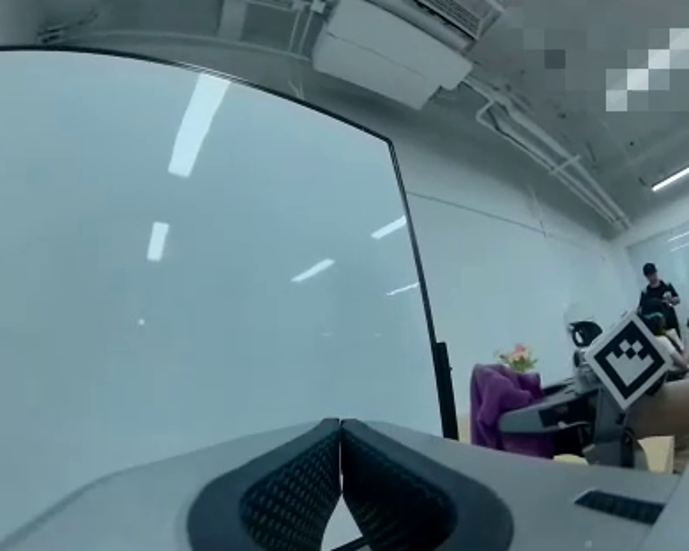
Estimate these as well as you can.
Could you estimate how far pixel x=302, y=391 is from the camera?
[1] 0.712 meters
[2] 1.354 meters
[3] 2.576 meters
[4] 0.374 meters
[4]

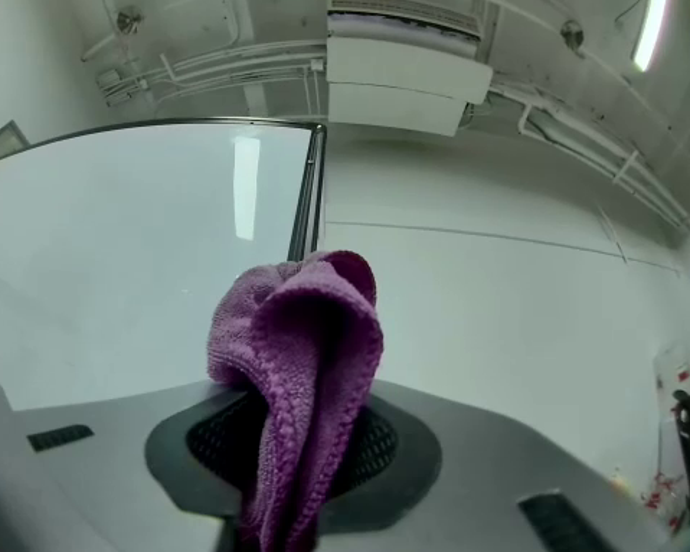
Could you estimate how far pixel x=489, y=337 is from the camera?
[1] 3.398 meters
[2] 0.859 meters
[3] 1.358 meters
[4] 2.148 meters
[2]

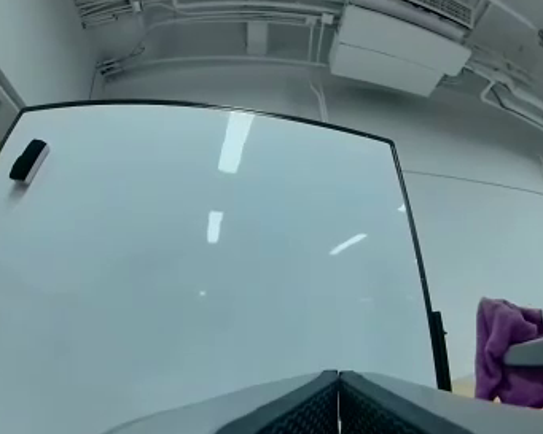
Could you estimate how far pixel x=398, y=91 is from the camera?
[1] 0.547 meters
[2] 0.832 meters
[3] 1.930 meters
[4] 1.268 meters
[3]

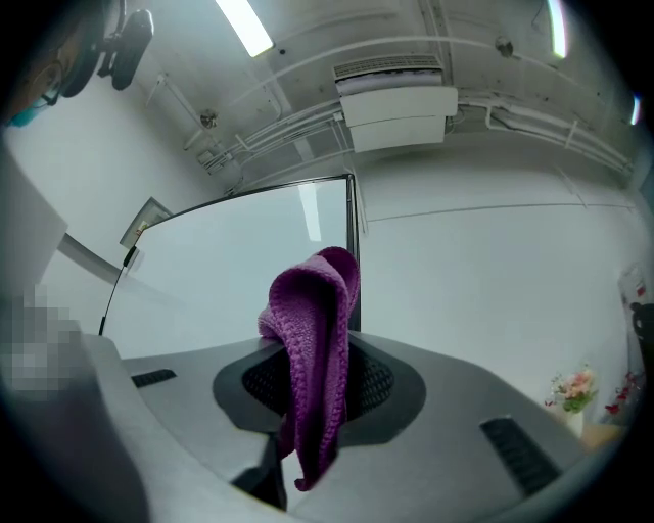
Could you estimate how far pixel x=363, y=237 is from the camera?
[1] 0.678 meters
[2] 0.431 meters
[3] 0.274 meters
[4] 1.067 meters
[4]

